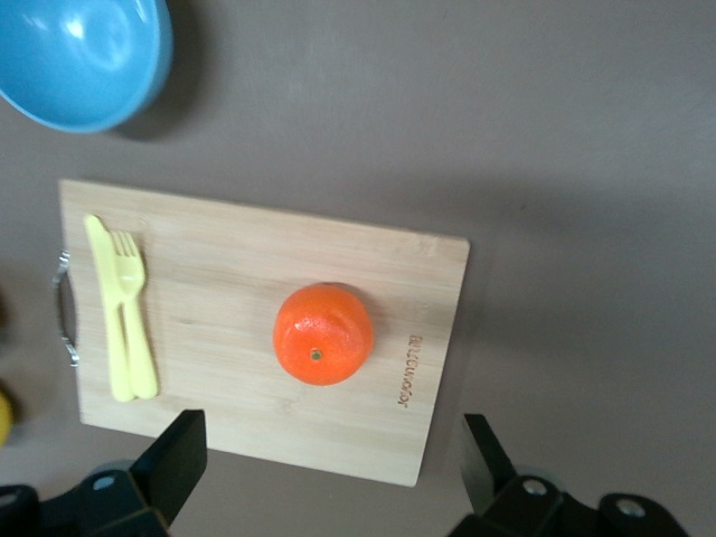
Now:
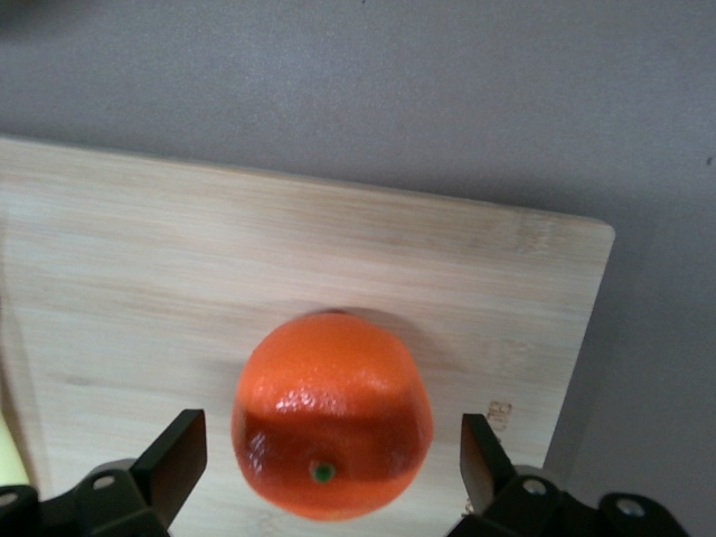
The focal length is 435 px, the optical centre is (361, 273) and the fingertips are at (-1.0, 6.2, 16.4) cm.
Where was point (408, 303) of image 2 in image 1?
[364, 280]
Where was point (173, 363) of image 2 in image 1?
[239, 311]
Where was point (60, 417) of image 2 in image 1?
[175, 342]
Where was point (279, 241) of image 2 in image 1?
[297, 247]
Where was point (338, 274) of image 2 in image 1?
[327, 264]
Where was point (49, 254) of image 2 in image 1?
[176, 252]
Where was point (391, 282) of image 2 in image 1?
[354, 269]
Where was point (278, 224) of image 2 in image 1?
[296, 238]
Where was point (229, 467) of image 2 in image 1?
[267, 371]
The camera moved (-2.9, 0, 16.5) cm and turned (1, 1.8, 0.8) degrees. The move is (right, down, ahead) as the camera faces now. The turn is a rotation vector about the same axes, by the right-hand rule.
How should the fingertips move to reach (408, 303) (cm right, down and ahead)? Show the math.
Same point in image 1: (364, 280)
Lens distortion: small
Without the rotation = (364, 280) rotated by (-1, -1.8, -0.8) degrees = (350, 288)
Disparity in x = 350 - 408 = -58 px
Pixels from centre = 350 - 361 = -11 px
Depth = (focal length × move right - pixels from centre × move ahead) / disparity = (435 × (-2.9) - (-11) × 16.5) / (-58) = (-1261.5 - (-181.5)) / (-58) = -1080 / (-58) = 18.6 cm
Right of the camera = (x - centre x) × depth / focal length = (408 - 361) × 18.6 / 435 = 2.0 cm
Down from the camera = (y - centre y) × depth / focal length = (303 - 273) × 18.6 / 435 = 1.3 cm
Offset = (right, down, depth) - fingertips = (2.0, 1.3, 18.6) - (-1.0, 6.2, 16.4) = (3.0, -4.9, 2.2) cm
Is that point where the fingertips would close? no
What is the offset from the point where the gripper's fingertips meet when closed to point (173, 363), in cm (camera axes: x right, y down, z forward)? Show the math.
Same point in image 1: (239, 311)
Lens distortion: small
Without the rotation = (239, 311) rotated by (-1, -1.8, -0.8) degrees = (225, 321)
Disparity in x = 225 - 173 = 52 px
Pixels from centre = 225 - 361 = -136 px
Depth = (focal length × move right - pixels from centre × move ahead) / disparity = (435 × (-2.9) - (-136) × 16.5) / 52 = (-1261.5 - (-2244)) / 52 = 982.5 / 52 = 18.9 cm
Right of the camera = (x - centre x) × depth / focal length = (173 - 361) × 18.9 / 435 = -8.2 cm
Down from the camera = (y - centre y) × depth / focal length = (363 - 273) × 18.9 / 435 = 3.9 cm
Offset = (right, down, depth) - fingertips = (-8.2, 3.9, 18.9) - (-1.0, 6.2, 16.4) = (-7.2, -2.3, 2.5) cm
Is that point where the fingertips would close? no
